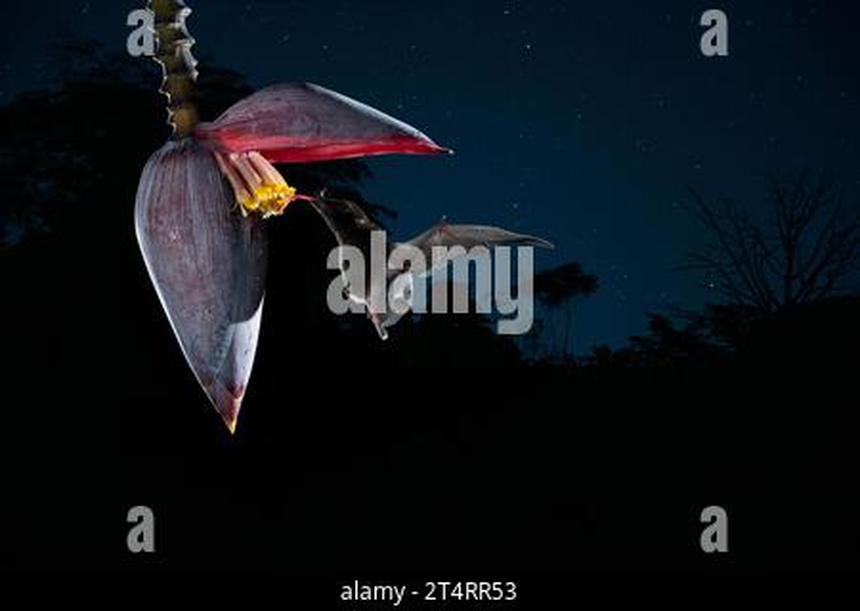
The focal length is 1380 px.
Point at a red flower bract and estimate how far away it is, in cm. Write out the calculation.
Location: (205, 266)
Edge pixels: (174, 144), (232, 430)
Apparent size = √((232 - 174)² + (430 - 144)²) = 292 px
Real size ≈ 19.4 cm
Depth = focal length · real size / apparent size = 1380 · 19.4 / 292 = 91.7 cm
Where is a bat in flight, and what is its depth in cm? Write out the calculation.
Location: (413, 264)
Edge pixels: (339, 258), (553, 247)
Apparent size = √((553 - 339)² + (258 - 247)²) = 214 px
Real size ≈ 13.9 cm
Depth = focal length · real size / apparent size = 1380 · 13.9 / 214 = 89.6 cm
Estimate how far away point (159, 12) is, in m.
0.85
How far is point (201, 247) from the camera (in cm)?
90.7
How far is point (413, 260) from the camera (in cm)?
90.1
